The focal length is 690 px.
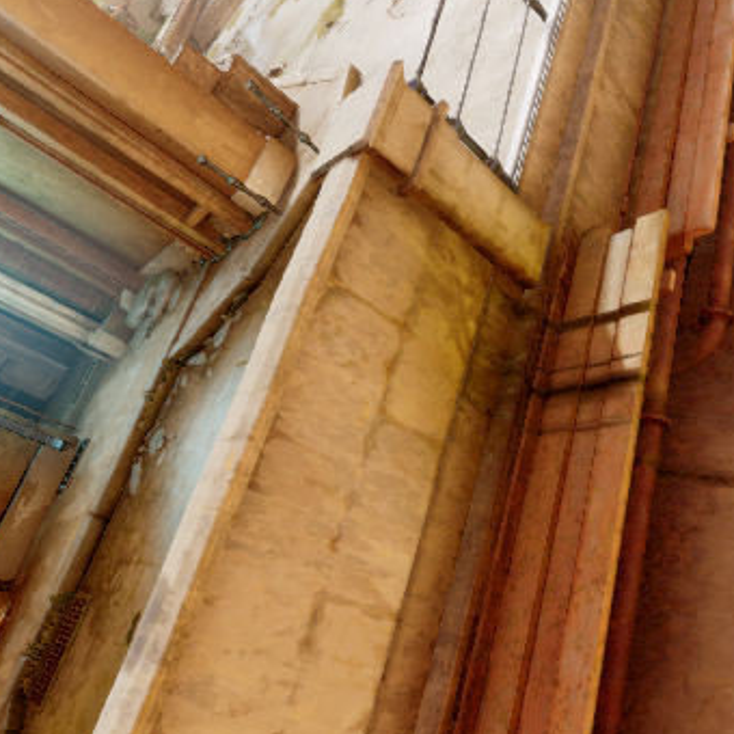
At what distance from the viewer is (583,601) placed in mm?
3260

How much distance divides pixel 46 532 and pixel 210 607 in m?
6.96

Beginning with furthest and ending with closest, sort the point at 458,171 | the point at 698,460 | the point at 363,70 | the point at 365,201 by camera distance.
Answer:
the point at 363,70 > the point at 698,460 > the point at 458,171 > the point at 365,201

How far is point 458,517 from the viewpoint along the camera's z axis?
381cm

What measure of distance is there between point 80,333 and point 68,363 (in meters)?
2.19

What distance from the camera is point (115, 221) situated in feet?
31.4

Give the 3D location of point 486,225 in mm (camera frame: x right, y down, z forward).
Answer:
(750, -857, 4216)

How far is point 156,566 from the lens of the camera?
6.23m

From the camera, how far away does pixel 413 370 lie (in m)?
3.81

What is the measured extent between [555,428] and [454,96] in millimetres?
3535

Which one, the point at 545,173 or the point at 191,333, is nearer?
the point at 545,173

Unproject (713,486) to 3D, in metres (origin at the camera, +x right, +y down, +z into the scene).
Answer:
(2.40, 0.83, 4.50)

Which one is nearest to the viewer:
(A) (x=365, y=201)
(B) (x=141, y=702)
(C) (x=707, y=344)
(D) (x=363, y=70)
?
(B) (x=141, y=702)

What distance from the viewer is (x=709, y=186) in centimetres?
464

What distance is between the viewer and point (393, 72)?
3.90 m

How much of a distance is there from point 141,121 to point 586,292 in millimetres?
5414

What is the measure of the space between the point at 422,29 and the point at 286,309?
5640mm

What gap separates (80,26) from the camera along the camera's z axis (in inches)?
287

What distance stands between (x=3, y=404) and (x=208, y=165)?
11797 mm

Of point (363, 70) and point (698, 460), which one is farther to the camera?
point (363, 70)

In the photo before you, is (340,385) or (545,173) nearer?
(340,385)

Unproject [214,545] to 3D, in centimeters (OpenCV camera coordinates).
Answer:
(-62, 75, 295)

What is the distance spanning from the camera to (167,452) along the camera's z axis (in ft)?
24.6
